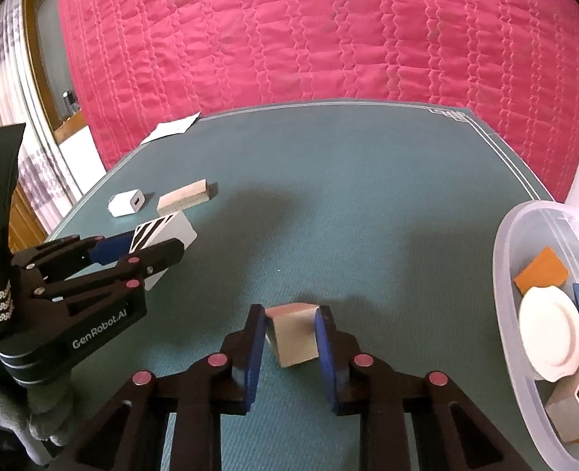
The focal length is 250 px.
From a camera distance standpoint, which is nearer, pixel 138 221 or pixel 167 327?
pixel 167 327

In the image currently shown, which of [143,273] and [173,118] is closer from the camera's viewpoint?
[143,273]

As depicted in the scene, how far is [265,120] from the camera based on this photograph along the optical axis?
0.431 meters

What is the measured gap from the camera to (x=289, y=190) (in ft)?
0.813

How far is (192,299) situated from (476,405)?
0.197 metres

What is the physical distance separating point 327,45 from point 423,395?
0.597 metres

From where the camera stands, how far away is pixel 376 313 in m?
0.140

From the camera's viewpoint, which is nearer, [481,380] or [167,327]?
[481,380]

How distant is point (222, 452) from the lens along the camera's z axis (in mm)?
91

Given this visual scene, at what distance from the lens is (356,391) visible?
64 millimetres

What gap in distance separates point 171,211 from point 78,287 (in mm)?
172

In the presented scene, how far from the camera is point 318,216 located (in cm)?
21.3

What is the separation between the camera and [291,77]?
1.625 feet

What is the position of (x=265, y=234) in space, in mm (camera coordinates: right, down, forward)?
(-20, -1, 206)

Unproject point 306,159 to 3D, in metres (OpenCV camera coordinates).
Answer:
(0.020, -0.091, 0.292)

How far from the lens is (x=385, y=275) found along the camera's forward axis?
0.159 m

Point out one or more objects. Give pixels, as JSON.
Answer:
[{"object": "orange block", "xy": [540, 272]}, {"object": "clear plastic tub", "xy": [508, 297]}, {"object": "white plate", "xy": [551, 333]}]
